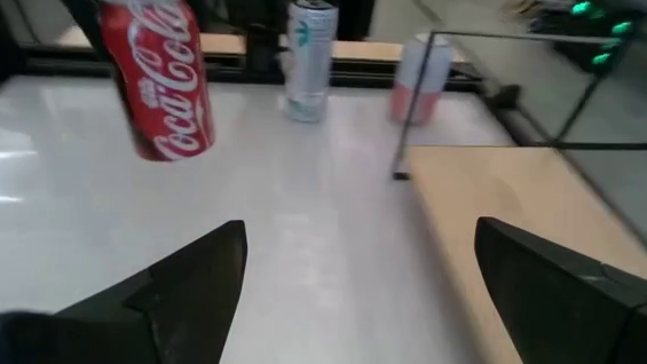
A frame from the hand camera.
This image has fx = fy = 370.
claw alignment to the red can near (147, 16) - left 0.123 m and up 0.071 m
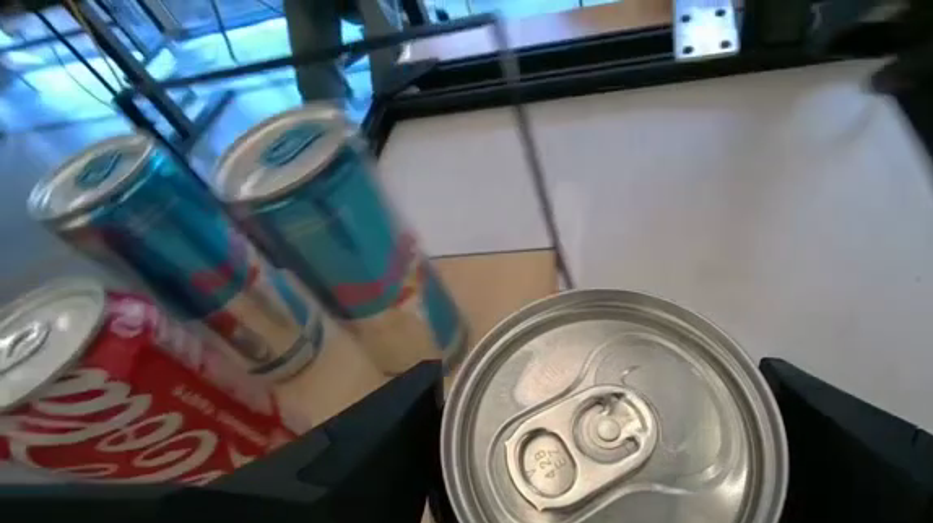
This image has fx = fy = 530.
claw alignment to the blue can near (127, 205) - left 0.163 m and up 0.021 m
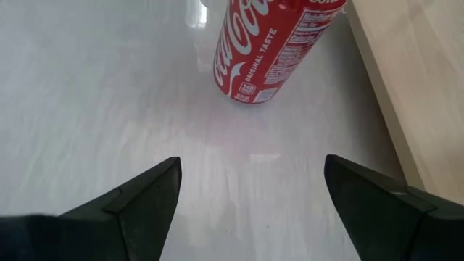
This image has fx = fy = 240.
claw alignment to the red can near (272, 28) - right 0.012 m and up 0.063 m
